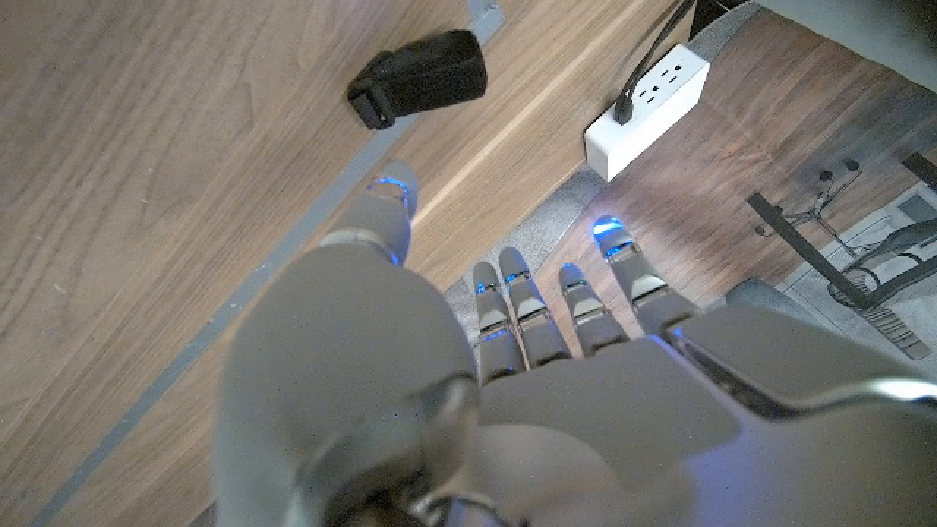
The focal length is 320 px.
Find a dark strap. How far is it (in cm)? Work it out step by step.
Pixel: (425, 78)
Opposite edges: (350, 101), (482, 57)
Size in pixels = √((482 − 350)² + (101 − 57)²) = 139 px
Actual size ≈ 8.8 cm
Distance from the camera = focal length × actual size ÷ size in pixels = 320 × 8.8 ÷ 139 = 20.3 cm
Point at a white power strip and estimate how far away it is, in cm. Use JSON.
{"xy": [668, 90], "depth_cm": 37.7}
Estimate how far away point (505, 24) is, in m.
0.25
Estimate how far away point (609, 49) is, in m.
0.33
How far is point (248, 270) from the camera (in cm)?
28.1
